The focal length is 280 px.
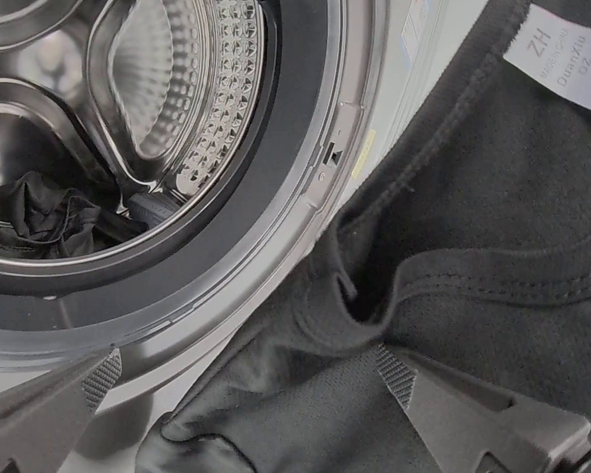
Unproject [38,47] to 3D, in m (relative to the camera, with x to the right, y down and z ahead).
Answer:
(-0.279, -0.212, 0.177)

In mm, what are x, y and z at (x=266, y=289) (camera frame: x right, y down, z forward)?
(-27, 51, 264)

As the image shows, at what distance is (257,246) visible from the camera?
0.213m

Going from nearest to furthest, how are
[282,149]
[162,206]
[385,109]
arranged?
[282,149]
[385,109]
[162,206]

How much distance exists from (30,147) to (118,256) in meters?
0.239

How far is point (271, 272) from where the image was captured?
255mm

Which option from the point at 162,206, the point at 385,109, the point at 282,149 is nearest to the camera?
the point at 282,149

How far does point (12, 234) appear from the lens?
164mm

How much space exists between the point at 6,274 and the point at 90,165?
261mm

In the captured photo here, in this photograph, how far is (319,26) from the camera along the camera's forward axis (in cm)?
15.8

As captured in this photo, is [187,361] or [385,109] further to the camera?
[385,109]

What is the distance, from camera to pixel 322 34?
161 mm

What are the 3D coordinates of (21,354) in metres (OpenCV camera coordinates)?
(-0.138, 0.067, 0.093)

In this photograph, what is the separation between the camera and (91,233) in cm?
22.7

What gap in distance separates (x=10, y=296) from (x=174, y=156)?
36.4 centimetres

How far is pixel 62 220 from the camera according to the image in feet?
0.676

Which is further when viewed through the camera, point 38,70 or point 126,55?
point 126,55

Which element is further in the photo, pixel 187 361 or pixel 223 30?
pixel 223 30

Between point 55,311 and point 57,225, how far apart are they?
0.409 ft

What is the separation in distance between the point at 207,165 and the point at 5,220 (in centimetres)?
29.4

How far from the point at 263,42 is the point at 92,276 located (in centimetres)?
24.2

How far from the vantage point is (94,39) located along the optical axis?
0.225 m

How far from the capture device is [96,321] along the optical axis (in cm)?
13.4
